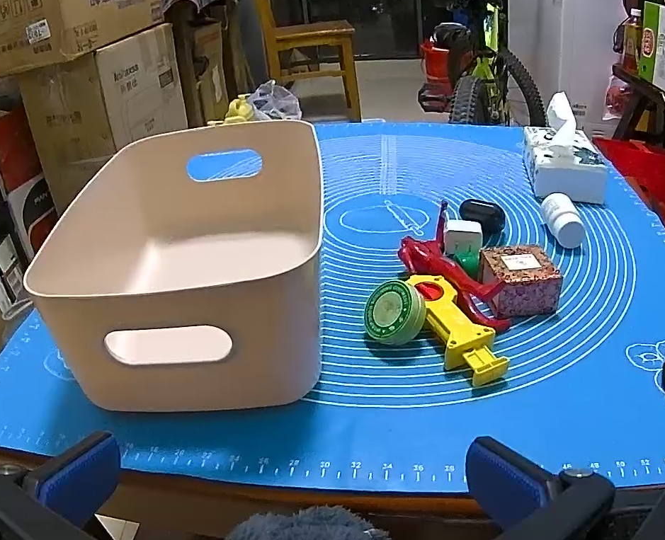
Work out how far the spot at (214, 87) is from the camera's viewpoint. 1.82 m
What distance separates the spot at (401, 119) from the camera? 2.30 m
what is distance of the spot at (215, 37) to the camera 1.79 m
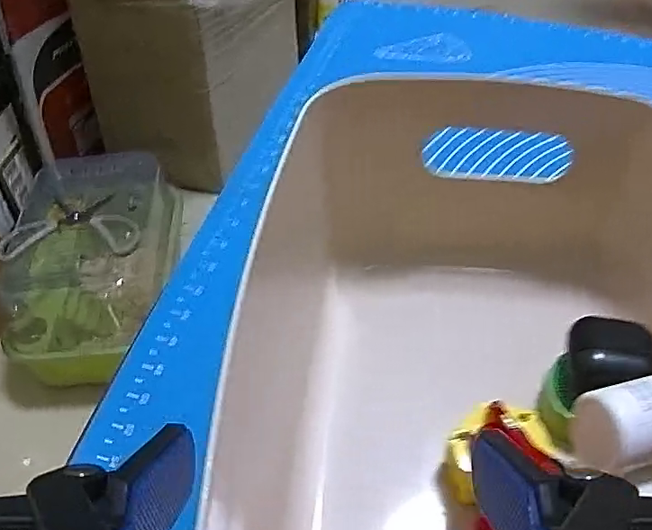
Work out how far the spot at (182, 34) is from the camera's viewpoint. 0.97 m
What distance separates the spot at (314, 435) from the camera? 0.32 m
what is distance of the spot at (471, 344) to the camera 0.36 m
